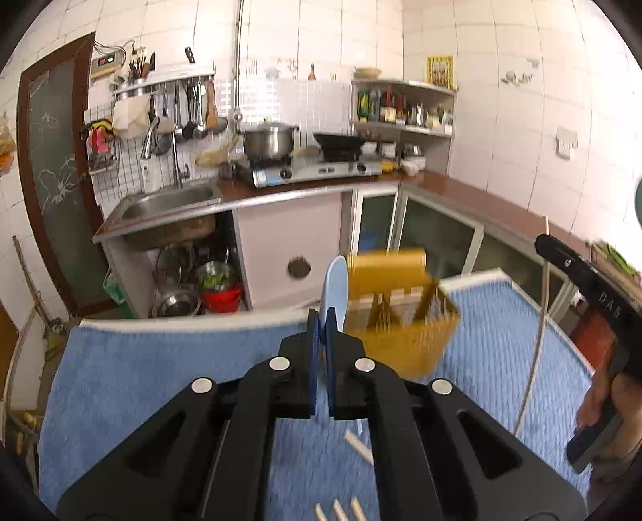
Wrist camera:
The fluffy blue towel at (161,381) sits 27.5 cm from the camera.
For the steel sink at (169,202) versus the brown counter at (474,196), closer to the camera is the steel sink.
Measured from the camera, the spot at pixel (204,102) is 105.2 cm away.
